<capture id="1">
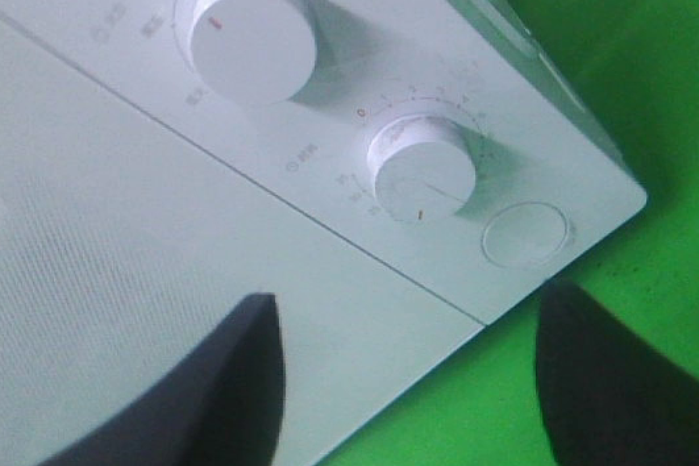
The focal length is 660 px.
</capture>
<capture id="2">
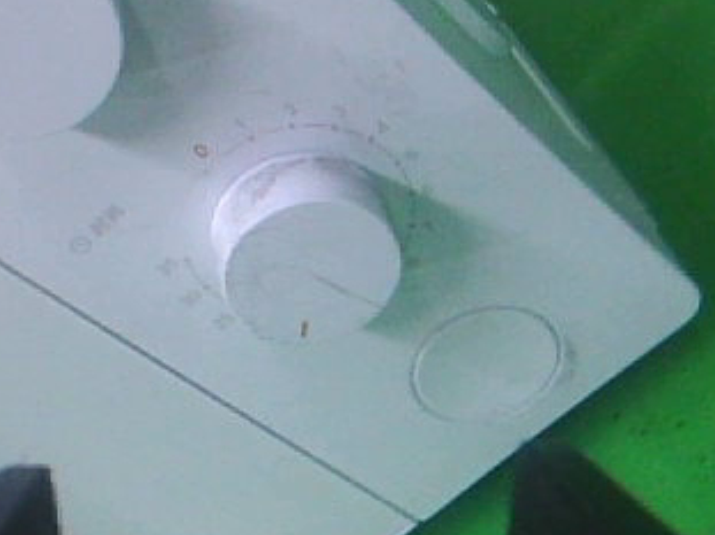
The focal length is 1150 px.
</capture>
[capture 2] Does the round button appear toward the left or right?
right
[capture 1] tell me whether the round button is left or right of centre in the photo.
right
